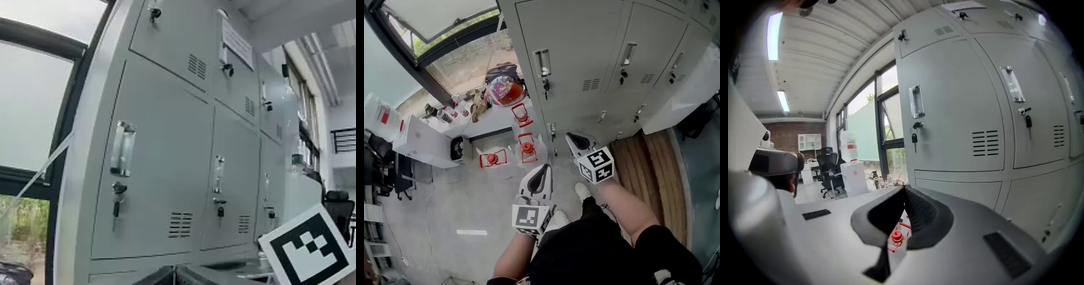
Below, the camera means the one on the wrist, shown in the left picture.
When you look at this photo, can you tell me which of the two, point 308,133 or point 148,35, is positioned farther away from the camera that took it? point 308,133
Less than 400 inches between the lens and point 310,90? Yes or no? yes
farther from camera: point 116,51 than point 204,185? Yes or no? no
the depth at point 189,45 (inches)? 21.2 inches
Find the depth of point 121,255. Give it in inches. 11.9 inches
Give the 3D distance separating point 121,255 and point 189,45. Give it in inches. 22.9 inches
